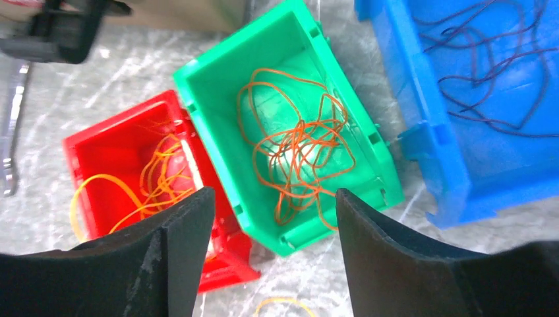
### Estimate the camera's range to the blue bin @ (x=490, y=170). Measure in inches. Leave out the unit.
9.8

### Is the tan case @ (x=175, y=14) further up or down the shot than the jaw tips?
up

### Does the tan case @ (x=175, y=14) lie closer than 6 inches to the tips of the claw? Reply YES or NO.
NO

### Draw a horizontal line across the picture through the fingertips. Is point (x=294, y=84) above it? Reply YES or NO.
YES

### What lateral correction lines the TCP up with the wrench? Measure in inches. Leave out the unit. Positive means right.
-13.5

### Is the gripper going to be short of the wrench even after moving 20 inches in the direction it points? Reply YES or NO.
NO

